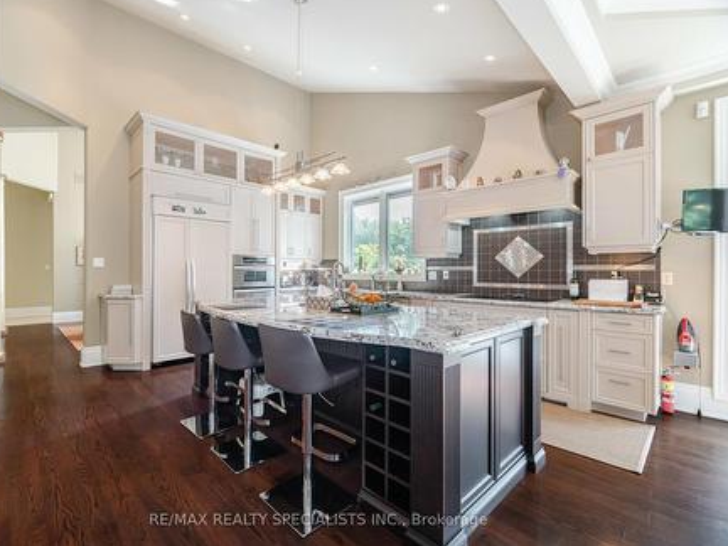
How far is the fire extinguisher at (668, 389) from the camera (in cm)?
312.1
